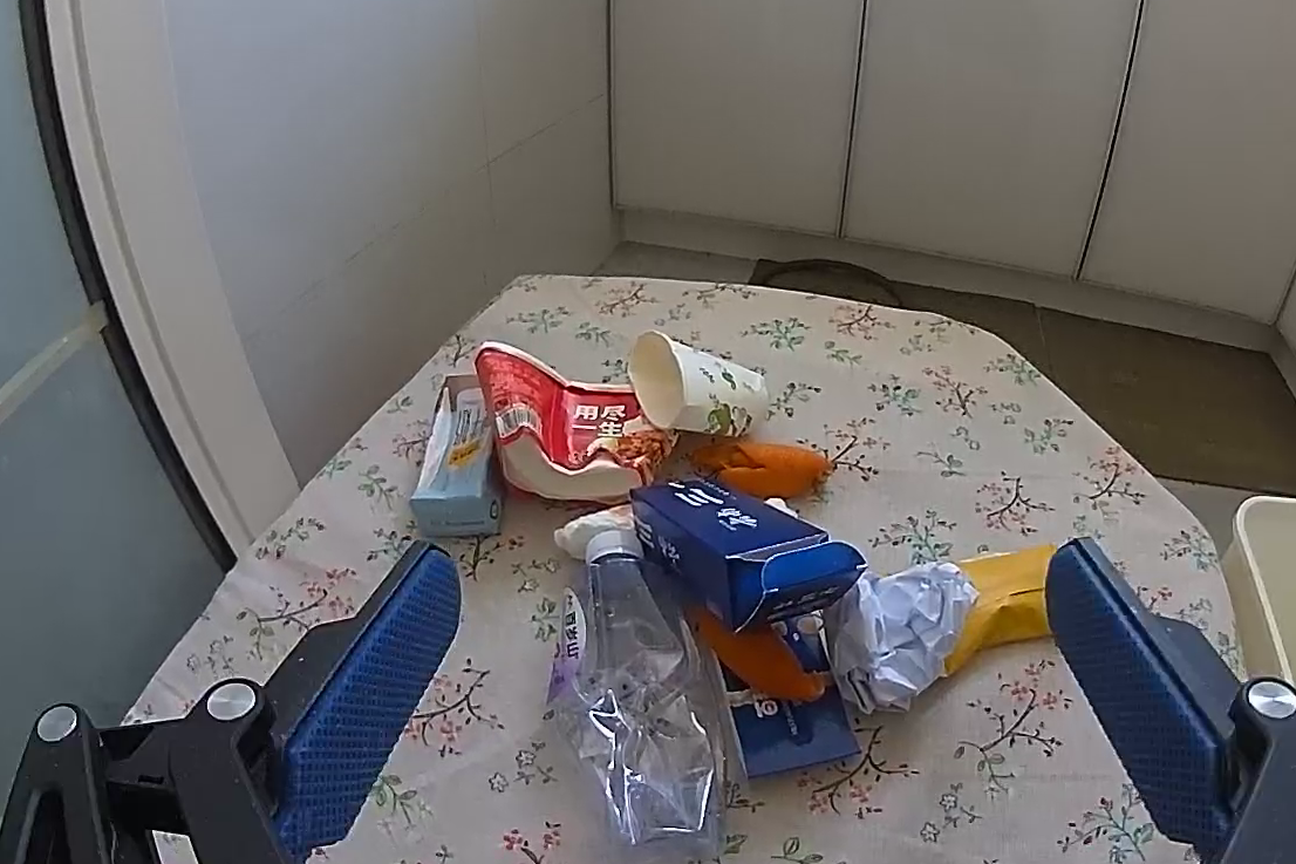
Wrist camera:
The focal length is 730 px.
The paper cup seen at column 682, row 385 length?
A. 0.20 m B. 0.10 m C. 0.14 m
B
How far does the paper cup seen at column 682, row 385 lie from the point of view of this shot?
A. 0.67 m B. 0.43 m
B
